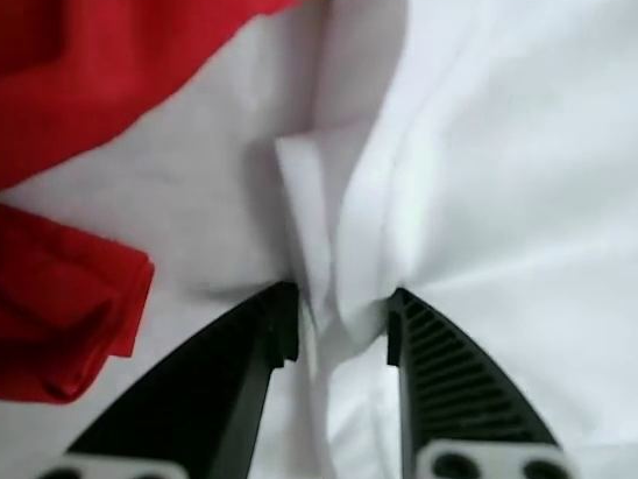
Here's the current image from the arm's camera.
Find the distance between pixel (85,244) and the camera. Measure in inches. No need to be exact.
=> 4in, roughly.
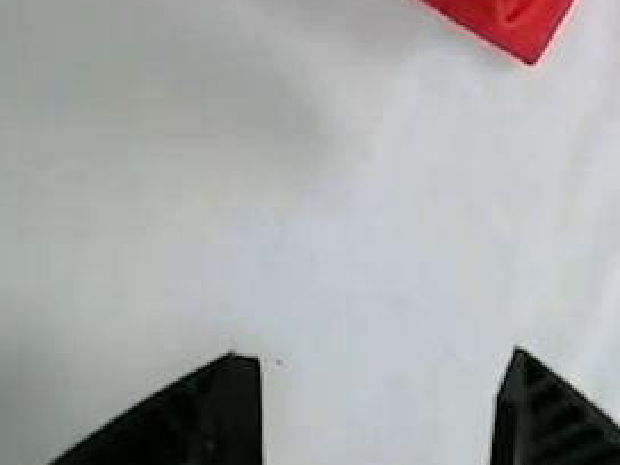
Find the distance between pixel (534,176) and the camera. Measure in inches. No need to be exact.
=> 6in, roughly.
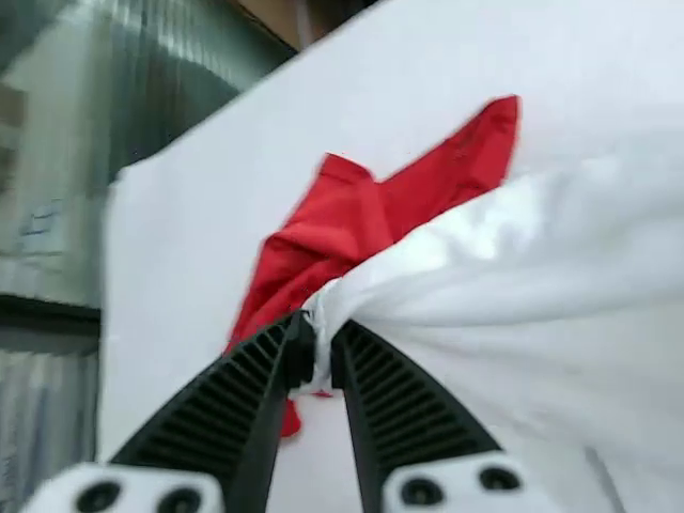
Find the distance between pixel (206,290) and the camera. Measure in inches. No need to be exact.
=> 19in, roughly.
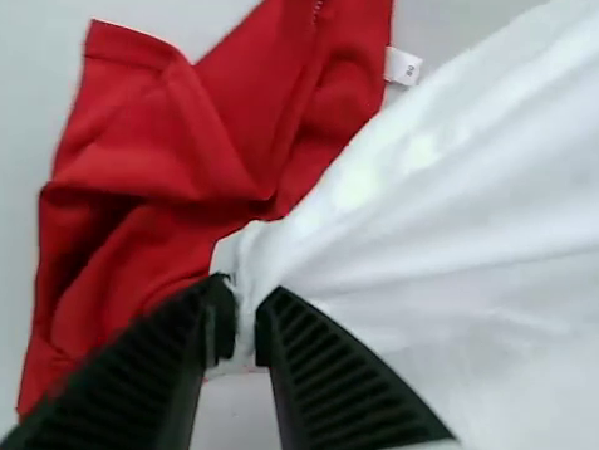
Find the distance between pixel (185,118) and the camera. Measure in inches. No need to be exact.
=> 11in, roughly.
